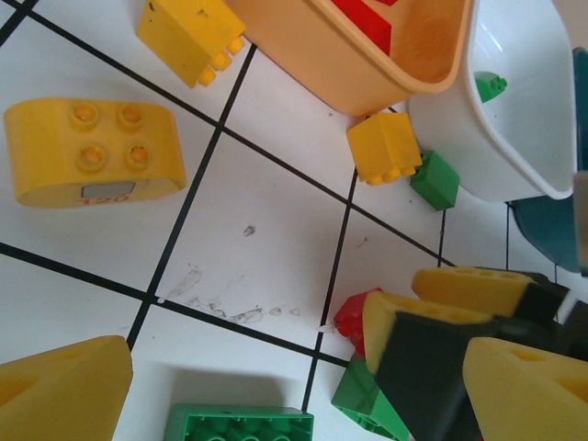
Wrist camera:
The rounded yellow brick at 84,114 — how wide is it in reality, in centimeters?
1.0 centimeters

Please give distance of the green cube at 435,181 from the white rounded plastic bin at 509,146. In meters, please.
0.055 meters

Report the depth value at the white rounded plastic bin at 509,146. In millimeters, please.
255 millimeters

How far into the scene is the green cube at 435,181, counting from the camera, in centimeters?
28.4 centimeters

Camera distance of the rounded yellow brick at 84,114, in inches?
5.1 inches

